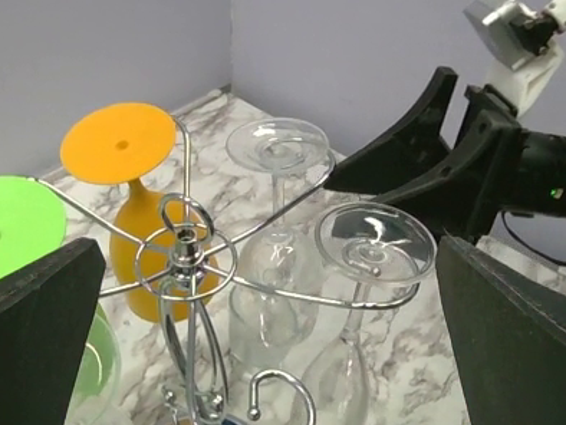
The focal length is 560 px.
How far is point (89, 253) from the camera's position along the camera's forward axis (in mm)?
144

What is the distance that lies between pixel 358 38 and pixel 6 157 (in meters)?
0.545

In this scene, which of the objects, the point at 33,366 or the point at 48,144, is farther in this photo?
the point at 48,144

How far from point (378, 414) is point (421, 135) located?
344mm

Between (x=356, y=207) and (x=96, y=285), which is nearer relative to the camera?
(x=96, y=285)

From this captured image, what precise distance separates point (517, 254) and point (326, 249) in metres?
0.557

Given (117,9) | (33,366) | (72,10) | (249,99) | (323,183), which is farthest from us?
(249,99)

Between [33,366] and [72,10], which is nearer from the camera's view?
[33,366]

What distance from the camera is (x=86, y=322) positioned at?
142 mm

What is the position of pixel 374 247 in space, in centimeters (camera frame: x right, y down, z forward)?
(5.2, 2.0, 32.3)

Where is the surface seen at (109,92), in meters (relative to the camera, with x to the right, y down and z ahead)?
(-0.272, -0.188, 0.878)

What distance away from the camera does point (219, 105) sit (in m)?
1.028

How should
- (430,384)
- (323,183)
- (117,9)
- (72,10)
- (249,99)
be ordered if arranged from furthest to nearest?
1. (249,99)
2. (117,9)
3. (72,10)
4. (430,384)
5. (323,183)

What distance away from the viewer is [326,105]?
97.4 cm

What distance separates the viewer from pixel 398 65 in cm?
83.6

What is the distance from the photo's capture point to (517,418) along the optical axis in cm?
10.0

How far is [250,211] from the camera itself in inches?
32.46

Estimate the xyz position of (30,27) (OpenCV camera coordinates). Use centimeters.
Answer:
(-32.7, -23.9, 71.8)

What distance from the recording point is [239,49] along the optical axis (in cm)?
104.4

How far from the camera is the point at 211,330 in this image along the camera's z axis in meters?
0.330

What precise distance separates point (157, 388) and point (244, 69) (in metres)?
0.644

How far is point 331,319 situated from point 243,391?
0.129 meters

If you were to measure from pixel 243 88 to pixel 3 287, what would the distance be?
3.318ft
